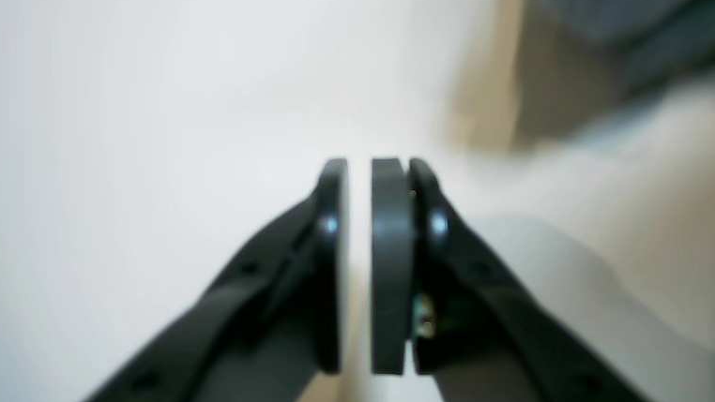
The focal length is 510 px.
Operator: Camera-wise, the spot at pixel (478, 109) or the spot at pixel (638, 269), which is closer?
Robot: That's the spot at pixel (638, 269).
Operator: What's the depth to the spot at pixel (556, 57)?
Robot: The spot at pixel (556, 57) sits about 15.6cm away.
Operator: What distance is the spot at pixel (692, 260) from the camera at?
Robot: That's 13.6cm.
